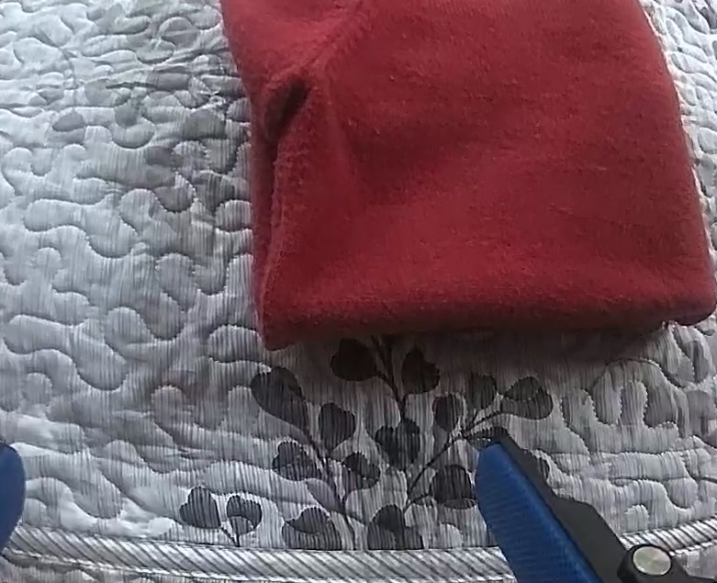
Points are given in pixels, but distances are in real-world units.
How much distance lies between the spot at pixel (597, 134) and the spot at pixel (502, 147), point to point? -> 49 millimetres
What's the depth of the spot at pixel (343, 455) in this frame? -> 254 millimetres
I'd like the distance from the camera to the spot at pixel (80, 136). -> 273 millimetres
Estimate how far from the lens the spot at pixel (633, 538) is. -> 240 millimetres
